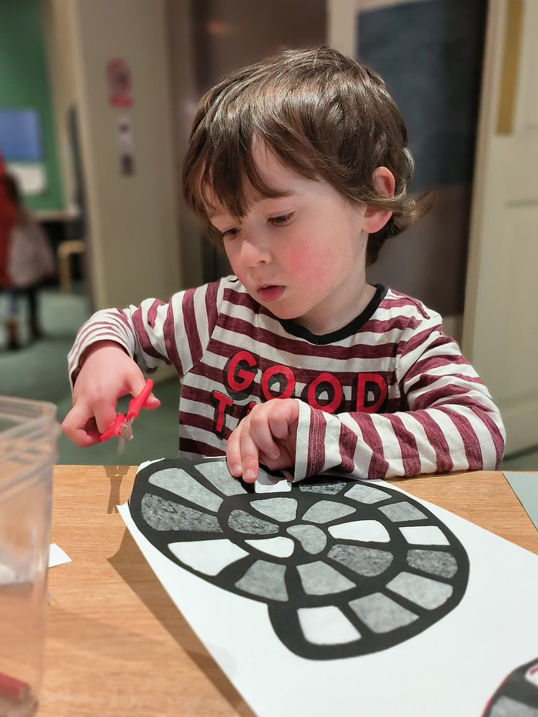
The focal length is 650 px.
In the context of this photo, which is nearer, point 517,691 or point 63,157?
point 517,691

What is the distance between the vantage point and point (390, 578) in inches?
14.6

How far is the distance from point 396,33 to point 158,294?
1.40 m

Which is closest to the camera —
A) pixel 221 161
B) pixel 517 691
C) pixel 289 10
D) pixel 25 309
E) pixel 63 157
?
pixel 517 691

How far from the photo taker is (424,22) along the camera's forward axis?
5.71 feet

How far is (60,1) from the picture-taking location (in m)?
2.44

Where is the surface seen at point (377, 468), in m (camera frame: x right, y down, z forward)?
(0.09, 0.09, 0.53)

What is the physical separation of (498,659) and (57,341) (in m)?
3.41

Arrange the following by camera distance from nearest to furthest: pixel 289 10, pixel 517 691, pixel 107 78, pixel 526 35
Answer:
pixel 517 691, pixel 526 35, pixel 107 78, pixel 289 10

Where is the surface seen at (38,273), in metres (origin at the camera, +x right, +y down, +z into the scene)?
(-1.19, -0.44, 3.36)

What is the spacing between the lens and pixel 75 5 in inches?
90.8

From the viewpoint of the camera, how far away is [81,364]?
2.25ft

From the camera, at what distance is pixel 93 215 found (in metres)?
2.47

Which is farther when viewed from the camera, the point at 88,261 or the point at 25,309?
the point at 25,309

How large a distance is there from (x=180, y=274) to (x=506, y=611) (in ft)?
8.76

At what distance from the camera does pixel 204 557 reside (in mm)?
392

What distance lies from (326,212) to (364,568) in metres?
0.39

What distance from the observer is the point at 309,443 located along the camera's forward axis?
517 millimetres

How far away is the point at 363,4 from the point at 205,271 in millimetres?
1399

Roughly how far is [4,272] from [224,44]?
1.40m

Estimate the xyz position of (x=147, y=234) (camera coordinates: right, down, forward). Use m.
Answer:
(-0.50, -0.51, 2.70)

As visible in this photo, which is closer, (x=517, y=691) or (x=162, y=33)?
(x=517, y=691)

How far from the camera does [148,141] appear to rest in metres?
2.64
